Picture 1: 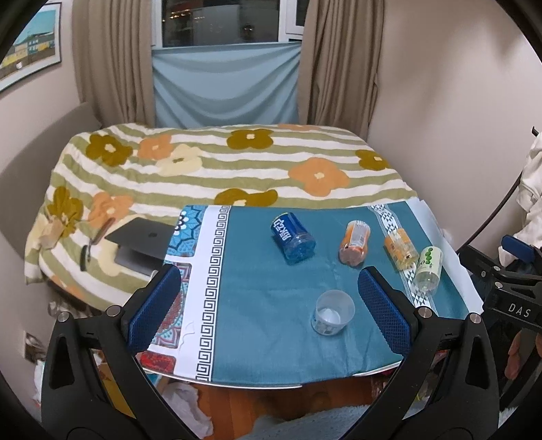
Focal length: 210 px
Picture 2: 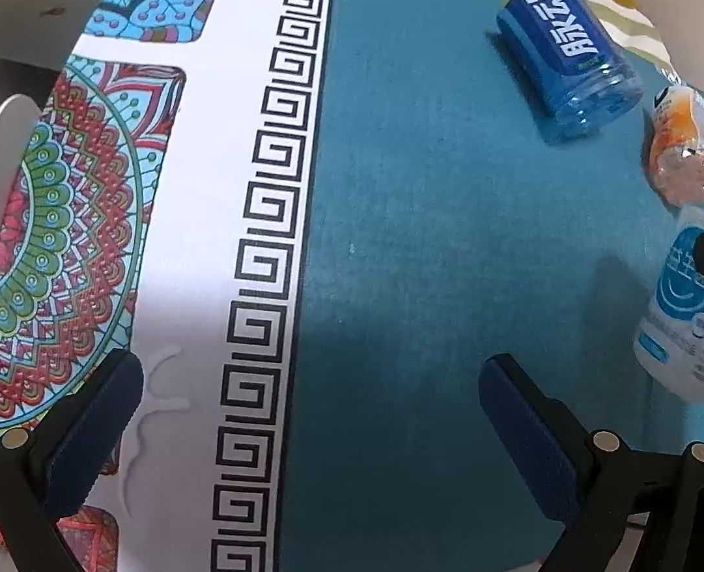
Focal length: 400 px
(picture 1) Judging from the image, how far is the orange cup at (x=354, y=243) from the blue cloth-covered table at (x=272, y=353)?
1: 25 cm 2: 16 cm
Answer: 1
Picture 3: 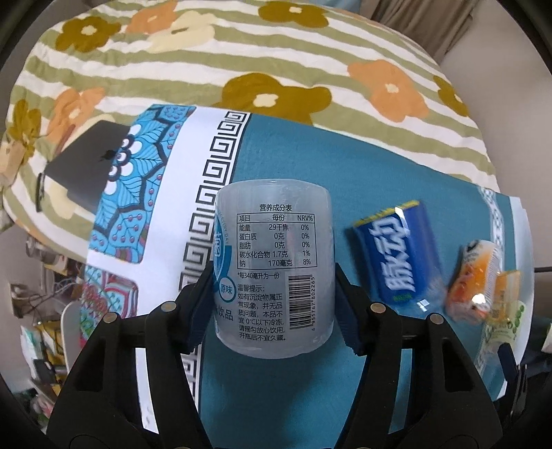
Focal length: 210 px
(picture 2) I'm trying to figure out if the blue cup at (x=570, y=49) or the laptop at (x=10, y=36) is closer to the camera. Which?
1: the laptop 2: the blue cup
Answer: 2
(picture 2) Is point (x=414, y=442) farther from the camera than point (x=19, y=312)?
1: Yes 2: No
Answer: 1
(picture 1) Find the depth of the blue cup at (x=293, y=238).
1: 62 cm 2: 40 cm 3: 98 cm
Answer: 2
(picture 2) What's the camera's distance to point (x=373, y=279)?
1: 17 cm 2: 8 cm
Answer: 1
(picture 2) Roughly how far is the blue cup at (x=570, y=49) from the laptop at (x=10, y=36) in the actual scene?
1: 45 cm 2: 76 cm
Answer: 1
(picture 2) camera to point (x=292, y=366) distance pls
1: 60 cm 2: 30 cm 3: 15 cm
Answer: 3
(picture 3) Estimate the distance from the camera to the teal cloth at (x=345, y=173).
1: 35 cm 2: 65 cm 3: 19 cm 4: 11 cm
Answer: 3
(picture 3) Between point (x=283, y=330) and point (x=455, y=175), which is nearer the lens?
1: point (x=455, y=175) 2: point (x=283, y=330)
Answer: 2
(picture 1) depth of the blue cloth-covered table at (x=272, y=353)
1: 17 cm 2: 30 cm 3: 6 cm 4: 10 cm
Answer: 2
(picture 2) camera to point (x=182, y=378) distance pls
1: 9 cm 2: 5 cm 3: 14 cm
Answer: 3
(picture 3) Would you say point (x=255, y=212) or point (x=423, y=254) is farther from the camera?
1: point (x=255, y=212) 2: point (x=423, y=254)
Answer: 2
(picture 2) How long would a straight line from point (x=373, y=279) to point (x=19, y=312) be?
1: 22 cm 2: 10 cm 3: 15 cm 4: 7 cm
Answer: 3
